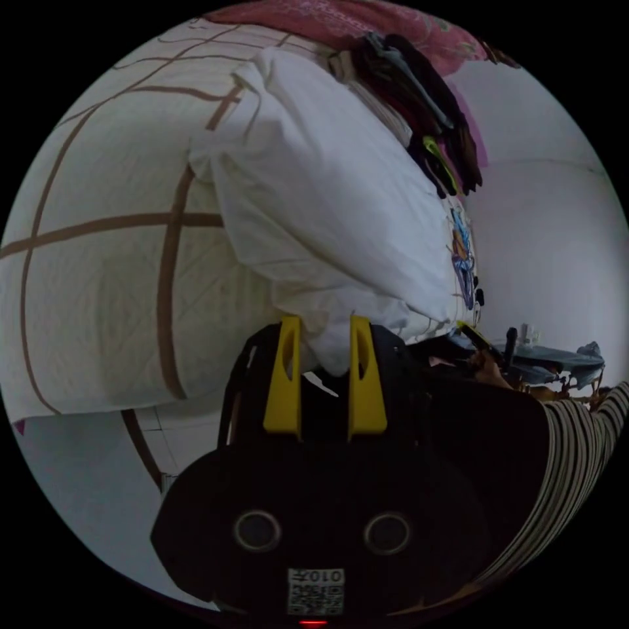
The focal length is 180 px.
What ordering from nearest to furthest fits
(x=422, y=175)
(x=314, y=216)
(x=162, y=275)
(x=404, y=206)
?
(x=162, y=275) < (x=314, y=216) < (x=404, y=206) < (x=422, y=175)

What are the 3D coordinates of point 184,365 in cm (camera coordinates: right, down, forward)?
(-11.0, 3.7, 12.8)

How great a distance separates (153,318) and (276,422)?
129 mm

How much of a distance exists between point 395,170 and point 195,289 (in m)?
0.467

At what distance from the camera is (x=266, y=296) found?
16.2cm

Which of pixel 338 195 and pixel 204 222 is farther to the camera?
pixel 338 195

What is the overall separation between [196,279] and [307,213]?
0.125 m

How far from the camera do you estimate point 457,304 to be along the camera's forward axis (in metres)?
0.668

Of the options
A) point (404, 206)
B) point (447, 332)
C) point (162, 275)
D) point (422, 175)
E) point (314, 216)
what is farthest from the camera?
point (447, 332)

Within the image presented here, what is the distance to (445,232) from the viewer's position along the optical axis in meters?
0.595

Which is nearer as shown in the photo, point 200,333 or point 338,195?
point 200,333

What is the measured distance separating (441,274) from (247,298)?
578 millimetres

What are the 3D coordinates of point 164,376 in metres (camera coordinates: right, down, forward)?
(-0.127, 0.046, 0.118)

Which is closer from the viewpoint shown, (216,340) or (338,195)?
(216,340)

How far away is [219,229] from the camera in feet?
0.440

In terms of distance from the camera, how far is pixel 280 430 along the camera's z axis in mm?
60

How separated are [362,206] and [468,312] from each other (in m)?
1.089

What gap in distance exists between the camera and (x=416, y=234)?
14.19 inches

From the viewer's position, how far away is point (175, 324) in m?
0.121

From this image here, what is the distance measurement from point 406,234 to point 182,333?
0.394 meters

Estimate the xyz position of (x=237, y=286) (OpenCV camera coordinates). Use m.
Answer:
(-0.068, -0.029, 0.148)

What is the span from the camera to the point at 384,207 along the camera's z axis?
271 mm

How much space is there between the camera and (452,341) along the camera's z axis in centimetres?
73.5
